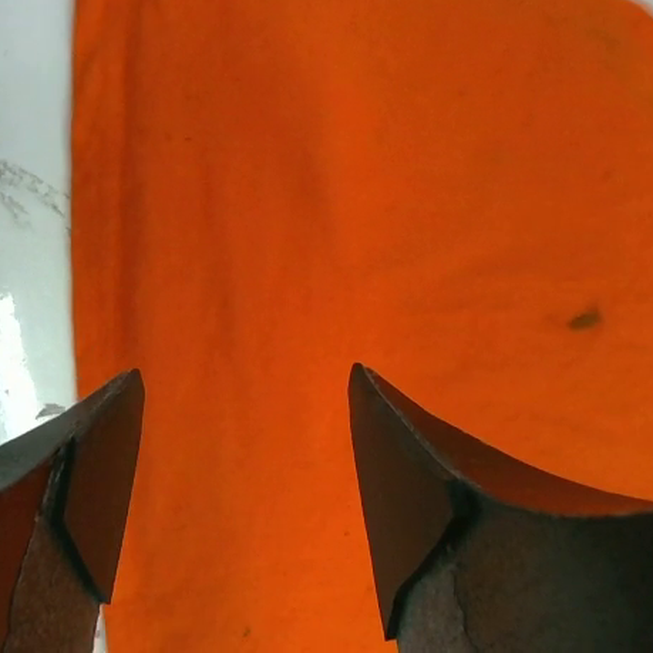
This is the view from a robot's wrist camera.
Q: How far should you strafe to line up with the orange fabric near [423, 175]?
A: 9.6 cm to the right
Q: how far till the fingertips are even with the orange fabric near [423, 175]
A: 16.8 cm
